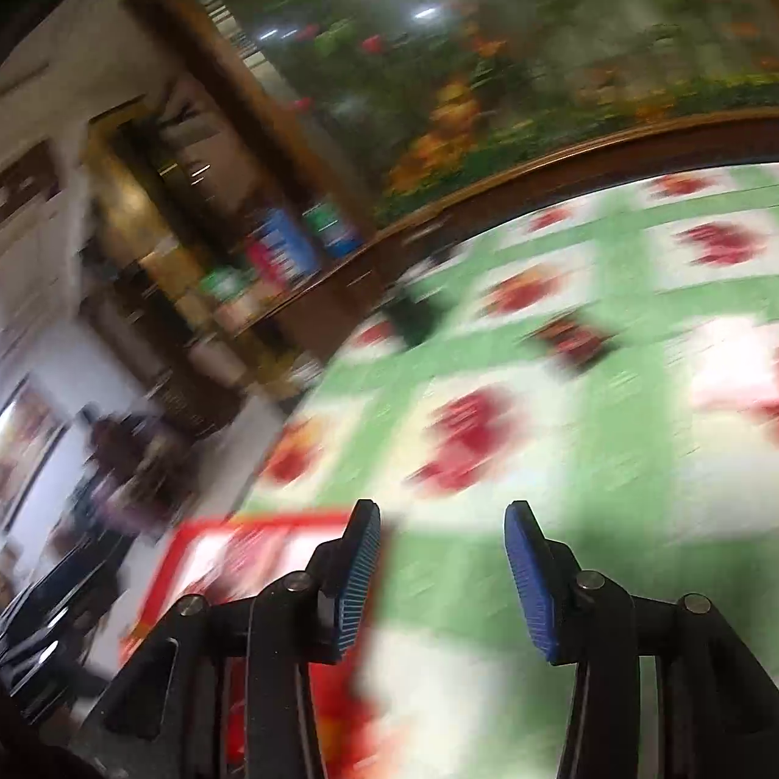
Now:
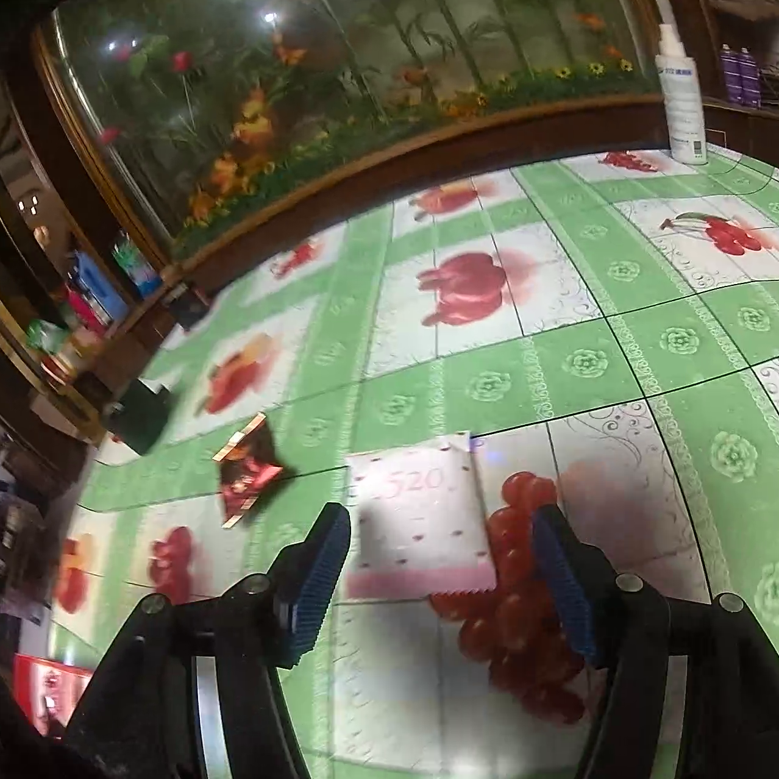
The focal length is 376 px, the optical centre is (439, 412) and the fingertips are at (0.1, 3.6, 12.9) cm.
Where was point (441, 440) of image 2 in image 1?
[747, 323]
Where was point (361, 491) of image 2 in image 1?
[694, 351]
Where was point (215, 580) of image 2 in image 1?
[544, 416]
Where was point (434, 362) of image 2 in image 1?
[719, 283]
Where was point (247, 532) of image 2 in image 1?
[576, 382]
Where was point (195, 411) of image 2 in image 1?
[475, 316]
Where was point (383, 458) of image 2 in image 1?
[709, 332]
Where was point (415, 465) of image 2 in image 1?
[737, 336]
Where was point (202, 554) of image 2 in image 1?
[526, 400]
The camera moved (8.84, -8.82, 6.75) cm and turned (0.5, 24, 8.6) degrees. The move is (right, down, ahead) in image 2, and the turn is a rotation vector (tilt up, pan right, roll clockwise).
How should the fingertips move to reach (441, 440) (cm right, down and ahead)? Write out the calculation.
Same point in image 1: (747, 323)
Lens distortion: too large to triangulate
Depth by eye ~ 15.2 cm
Right of the camera = (x - centre x) * depth / focal length = (441 - 439) * 15.2 / 376 = 0.1 cm
Down from the camera = (y - centre y) * depth / focal length = (440 - 412) * 15.2 / 376 = 1.1 cm
From the fingertips = (right, down, depth) - fingertips = (0.1, 1.1, 15.2) - (0.1, 3.6, 12.9) = (0.0, -2.5, 2.3) cm
If I closed now, would that point be between the fingertips? no
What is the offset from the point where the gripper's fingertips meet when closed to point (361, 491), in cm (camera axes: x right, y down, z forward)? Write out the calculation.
Same point in image 1: (694, 351)
Lens distortion: too large to triangulate
Depth by eye ~ 14.1 cm
Right of the camera = (x - centre x) * depth / focal length = (361 - 439) * 14.1 / 376 = -2.9 cm
Down from the camera = (y - centre y) * depth / focal length = (491 - 412) * 14.1 / 376 = 3.0 cm
From the fingertips = (right, down, depth) - fingertips = (-2.9, 3.0, 14.1) - (0.1, 3.6, 12.9) = (-3.0, -0.6, 1.2) cm
If I closed now, would that point be between the fingertips? maybe
